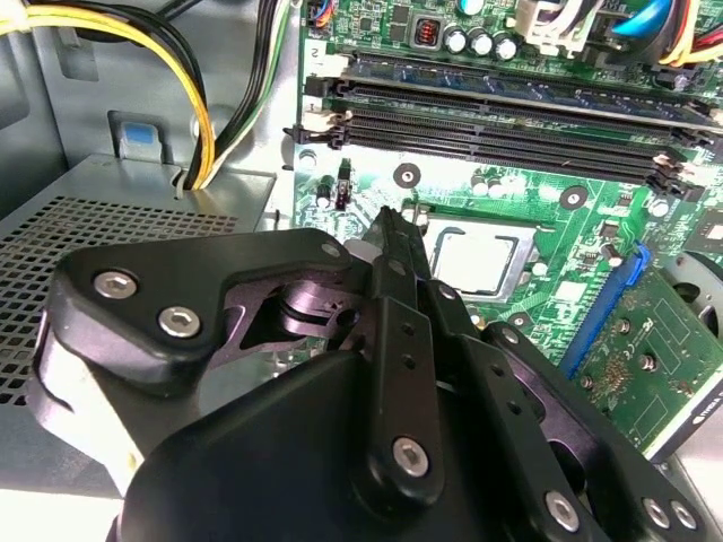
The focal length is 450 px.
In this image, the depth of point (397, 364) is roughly 8 cm.
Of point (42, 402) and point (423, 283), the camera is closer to point (42, 402).
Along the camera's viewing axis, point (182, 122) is 20 cm out.
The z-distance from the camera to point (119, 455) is 7 cm.
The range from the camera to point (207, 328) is 7 cm.
